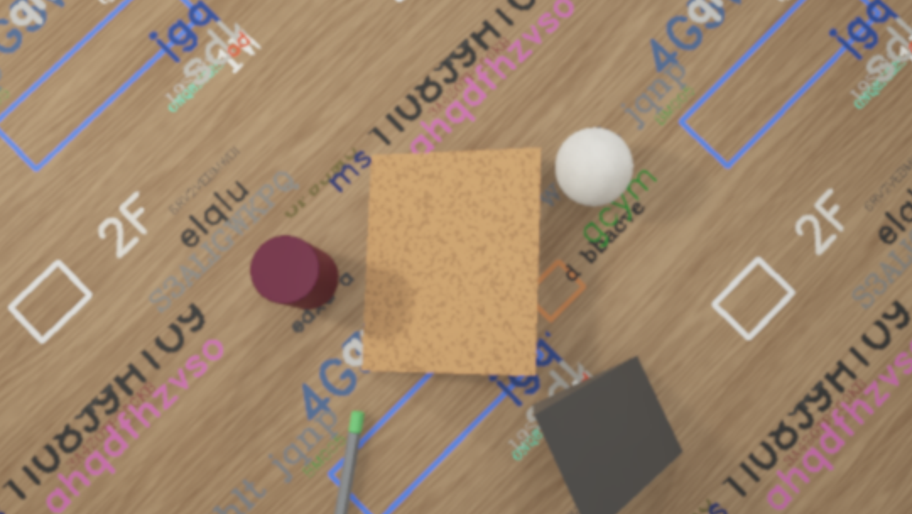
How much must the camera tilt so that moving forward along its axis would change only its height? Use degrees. 9
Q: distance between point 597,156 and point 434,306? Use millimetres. 122
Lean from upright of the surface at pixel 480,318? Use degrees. 75
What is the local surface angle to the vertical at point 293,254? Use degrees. 90
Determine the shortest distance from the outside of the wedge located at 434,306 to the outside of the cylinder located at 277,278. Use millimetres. 15
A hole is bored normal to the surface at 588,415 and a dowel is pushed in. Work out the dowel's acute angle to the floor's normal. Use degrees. 55
